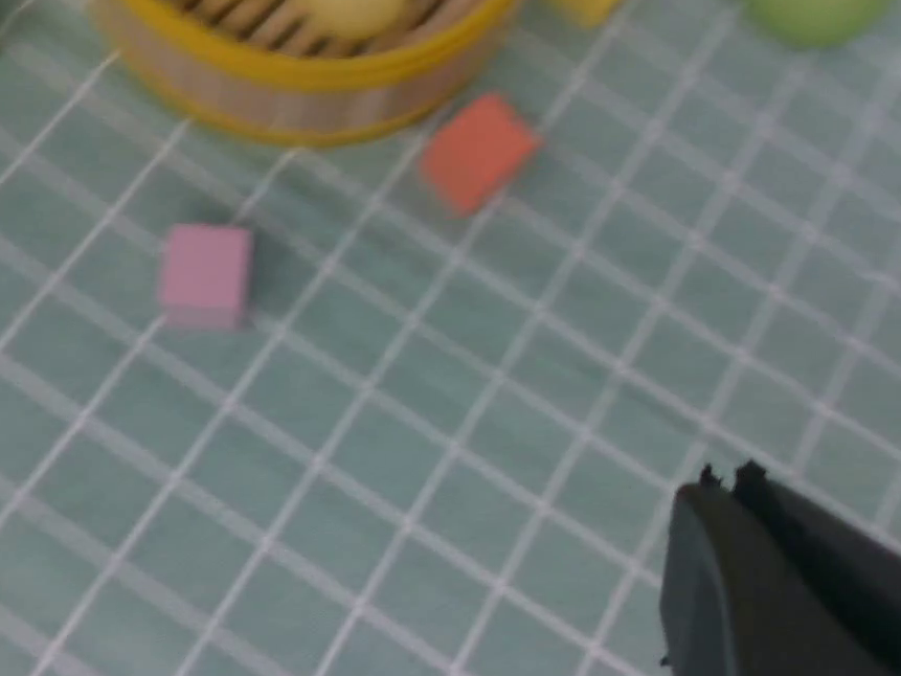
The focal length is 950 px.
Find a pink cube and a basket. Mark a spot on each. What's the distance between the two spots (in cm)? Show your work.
Pink cube: pixel (206, 265), depth ~ 41.5 cm
Basket: pixel (276, 82), depth ~ 40.6 cm
Gap in the image plane ~ 8.4 cm
Depth gap = 41.5 - 40.6 = 0.9 cm
Distance = sqrt(gap in the image plane**2 + depth gap**2) = sqrt(8.4**2 + 0.9**2) = 8.4 cm
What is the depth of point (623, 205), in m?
0.483
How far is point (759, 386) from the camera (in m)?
0.453
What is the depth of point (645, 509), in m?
0.427
